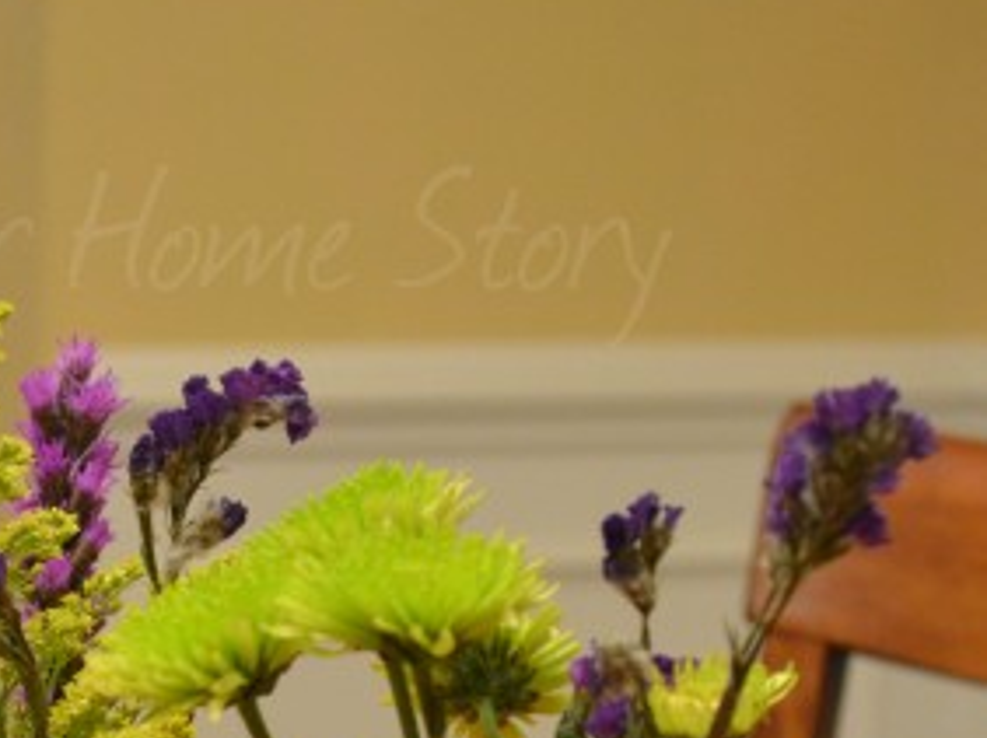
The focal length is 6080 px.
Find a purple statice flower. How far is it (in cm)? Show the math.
Location: (71, 456)
Opposite edges: (64, 592), (71, 341)
Apparent size = √((71 - 64)² + (592 - 341)²) = 251 px
Physical size ≈ 6.3 cm
Distance from the camera = focal length · physical size / apparent size = 6080 · 6.3 / 251 = 152.6 cm
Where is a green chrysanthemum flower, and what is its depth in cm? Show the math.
Location: (400, 564)
Opposite edges: (271, 536), (547, 585)
Apparent size = √((547 - 271)² + (585 - 536)²) = 280 px
Physical size ≈ 5.9 cm
Distance from the camera = focal length · physical size / apparent size = 6080 · 5.9 / 280 = 128.1 cm
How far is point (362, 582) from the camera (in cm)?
127.5
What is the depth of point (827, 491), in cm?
122.2
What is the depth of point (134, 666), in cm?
130.8
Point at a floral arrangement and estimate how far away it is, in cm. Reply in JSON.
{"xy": [442, 711], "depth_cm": 130.0}
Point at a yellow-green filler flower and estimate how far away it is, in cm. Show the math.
Location: (708, 694)
Opposite edges: (649, 711), (792, 683)
Apparent size = √((792 - 649)² + (711 - 683)²) = 146 px
Physical size ≈ 3.2 cm
Distance from the camera = focal length · physical size / apparent size = 6080 · 3.2 / 146 = 133.3 cm
